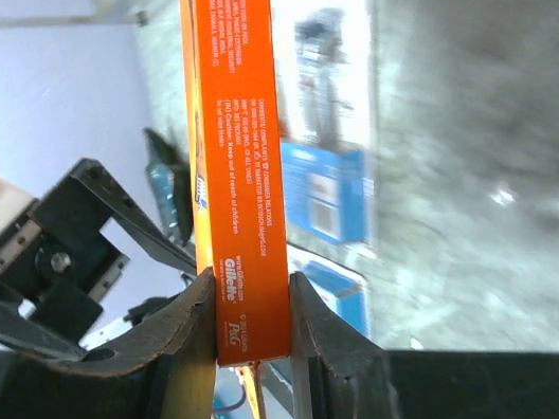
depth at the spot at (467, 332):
9.6 inches
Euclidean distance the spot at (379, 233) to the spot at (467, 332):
3.4 inches
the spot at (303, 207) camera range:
13.2 inches
